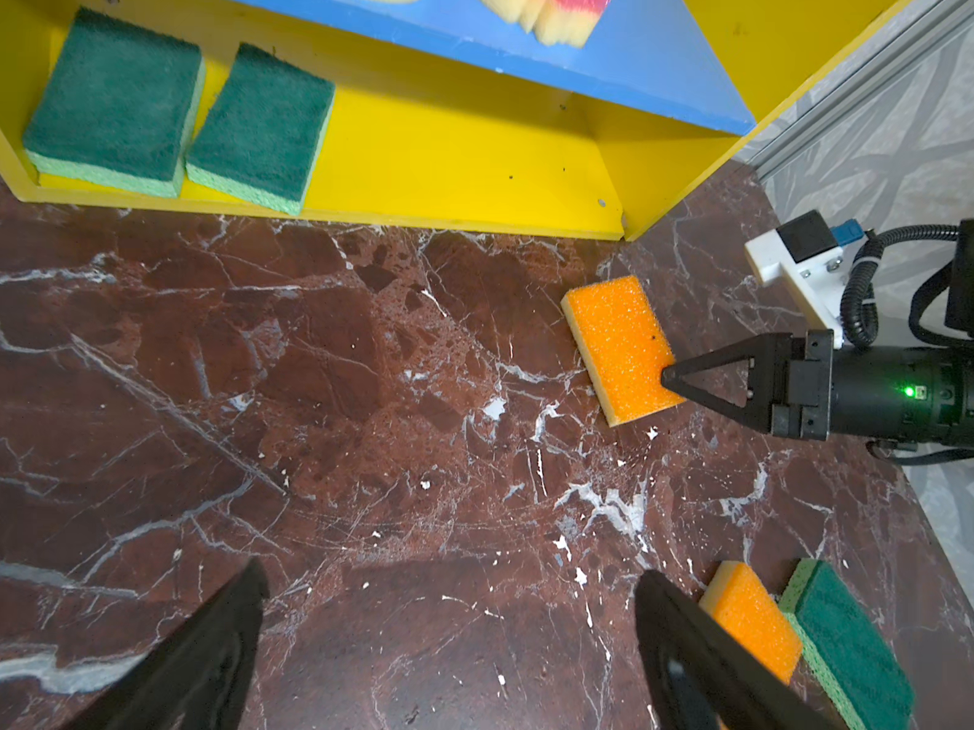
If the green-topped sponge at (845, 651) should be pushed away from the orange sponge at (620, 339), do the fingers go on its left or right side in the camera image? Left
If the green-topped sponge at (845, 651) and the green sponge at (112, 124) are sorted by x with reverse=True, which ends up last, the green sponge at (112, 124) or the green-topped sponge at (845, 651)? The green sponge
Suppose someone pokes the green sponge at (112, 124) so it slides right in the picture; does it go toward the centre or away from the centre of the frame? Toward the centre
Relative to the orange sponge at (620, 339), does the green sponge at (112, 124) belong to the foreground or the background of the shot? The foreground
